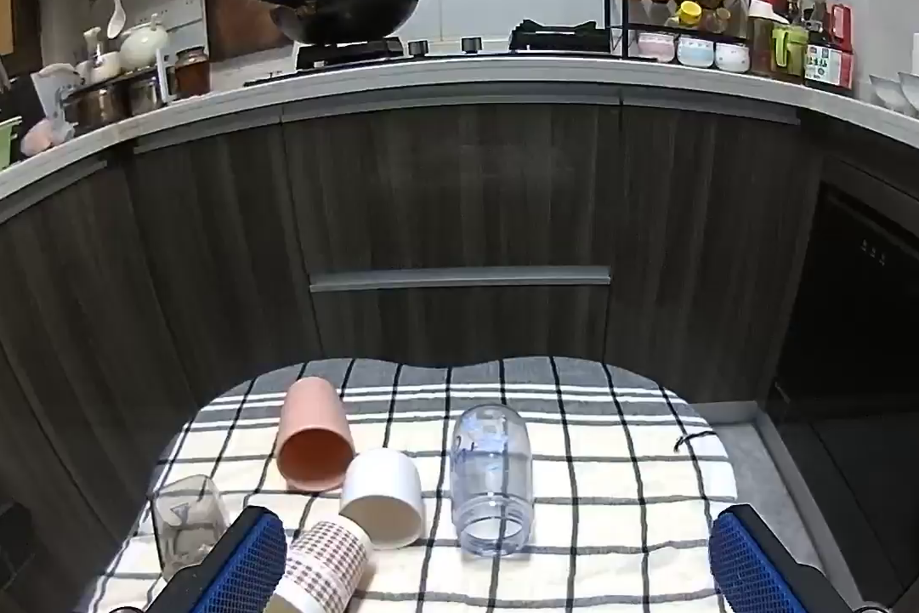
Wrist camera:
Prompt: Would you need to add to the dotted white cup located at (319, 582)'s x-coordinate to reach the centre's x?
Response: yes

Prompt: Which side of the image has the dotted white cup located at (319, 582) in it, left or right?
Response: left

